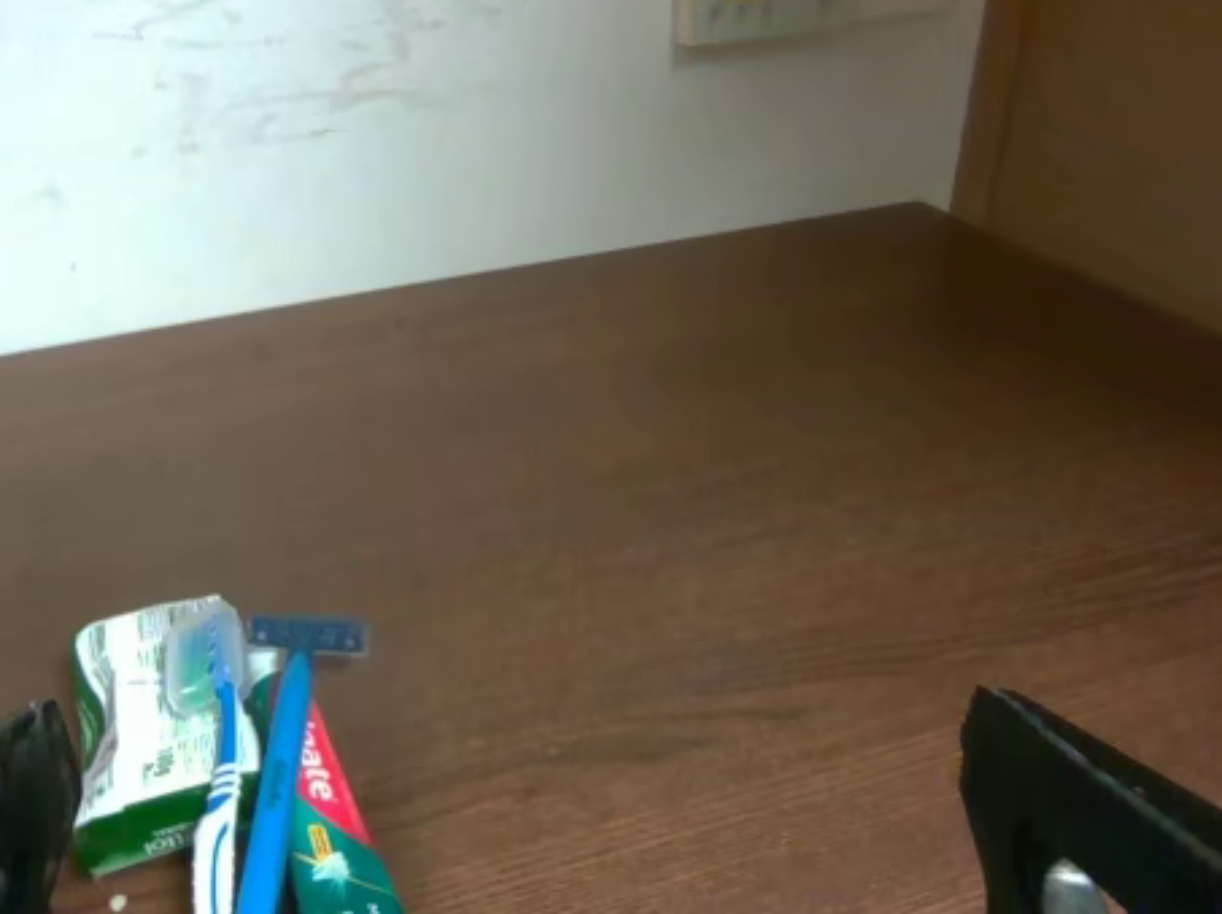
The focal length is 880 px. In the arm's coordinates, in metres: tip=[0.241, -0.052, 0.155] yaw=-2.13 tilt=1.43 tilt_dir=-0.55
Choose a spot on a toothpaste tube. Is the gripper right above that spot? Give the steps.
Toothpaste tube: pixel (343, 850)
Spot straight below the gripper: below the picture
Gap right in the picture ≈ -0.053 m
Gap up in the picture ≈ 0.084 m
Picture right, in the arm's axes = (cos(yaw), sin(yaw)) = (cos(-2.13), sin(-2.13)) = (-0.531, -0.848)
Picture up, in the arm's axes = (-sin(yaw), cos(yaw)) = (0.848, -0.531)
Move = gap right × picture right + gap up × picture up = -0.053 × (-0.531, -0.848) + 0.084 × (0.848, -0.531) = (0.099, 0.000) m
New position = tip + move = (0.241, -0.052) + (0.099, 0.000) = (0.340, -0.052) m
Length of the move = √(0.099² + 0.000²) = 0.099 m
Lined up (within 0.02 m)? 0.099 ≥ 0.02, so no
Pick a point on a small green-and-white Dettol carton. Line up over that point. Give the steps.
Small green-and-white Dettol carton: pixel (152, 748)
Spot straight below the gripper: below the picture
Gap right in the picture ≈ -0.114 m
Gap up in the picture ≈ 0.110 m
Picture right, in the arm's axes = (cos(yaw), sin(yaw)) = (cos(-2.13), sin(-2.13)) = (-0.531, -0.848)
Picture up, in the arm's axes = (-sin(yaw), cos(yaw)) = (0.848, -0.531)
Move = gap right × picture right + gap up × picture up = -0.114 × (-0.531, -0.848) + 0.110 × (0.848, -0.531) = (0.154, 0.038) m
New position = tip + move = (0.241, -0.052) + (0.154, 0.038) = (0.395, -0.014) m
Length of the move = √(0.154² + 0.038²) = 0.159 m
Lined up already (within 0.02 m)? 0.159 ≥ 0.02, so no
